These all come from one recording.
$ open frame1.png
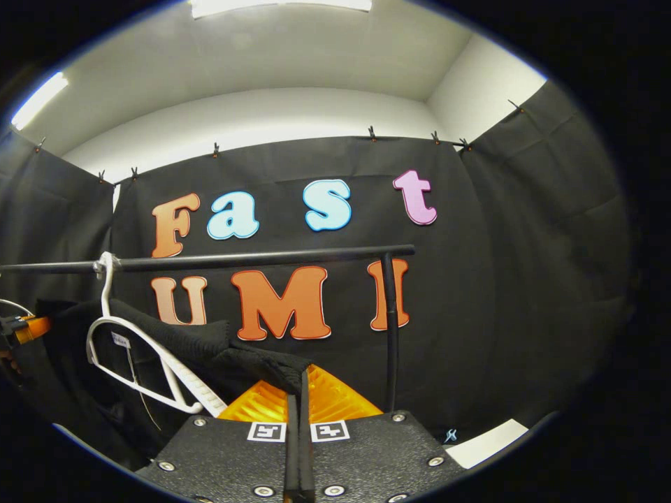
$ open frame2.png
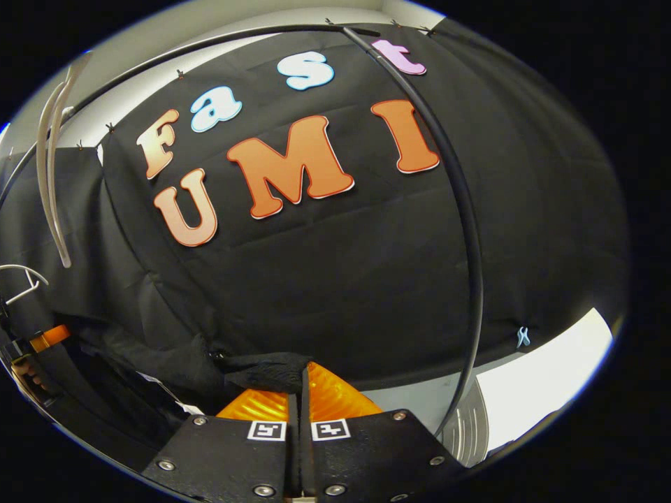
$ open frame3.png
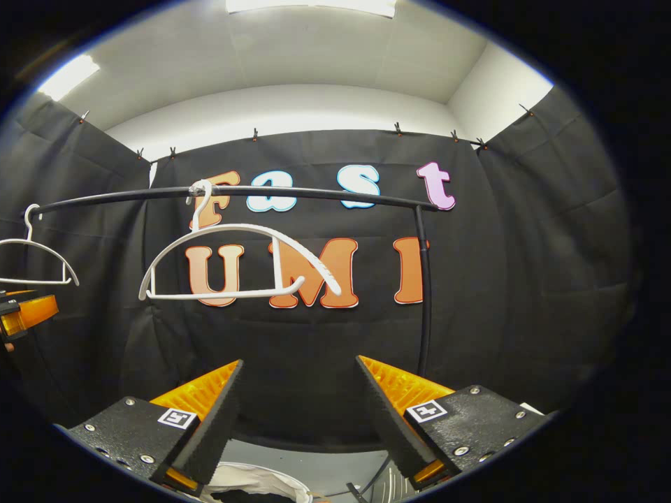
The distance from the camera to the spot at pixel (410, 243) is 38.9 in.
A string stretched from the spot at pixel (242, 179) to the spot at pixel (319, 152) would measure 17.5 in.
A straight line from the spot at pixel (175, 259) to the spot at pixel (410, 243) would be 46.8 in long.
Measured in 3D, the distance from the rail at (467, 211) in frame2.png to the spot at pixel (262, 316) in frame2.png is 35.1 in.
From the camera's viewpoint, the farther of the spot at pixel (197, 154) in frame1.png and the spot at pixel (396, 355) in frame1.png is the spot at pixel (197, 154) in frame1.png.
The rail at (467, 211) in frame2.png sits 8.4 in from the camera.
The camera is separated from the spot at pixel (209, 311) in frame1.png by 30.8 in.
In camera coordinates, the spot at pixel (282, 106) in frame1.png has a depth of 59.8 in.
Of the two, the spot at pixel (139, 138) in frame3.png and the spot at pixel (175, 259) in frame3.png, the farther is the spot at pixel (139, 138) in frame3.png.
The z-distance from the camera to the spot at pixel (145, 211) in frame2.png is 30.1 in.
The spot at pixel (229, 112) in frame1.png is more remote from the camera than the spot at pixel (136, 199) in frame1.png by 22.2 in.
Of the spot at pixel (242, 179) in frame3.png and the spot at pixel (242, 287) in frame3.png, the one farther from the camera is the spot at pixel (242, 179) in frame3.png.
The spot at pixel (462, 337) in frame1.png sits 34.7 in from the camera.
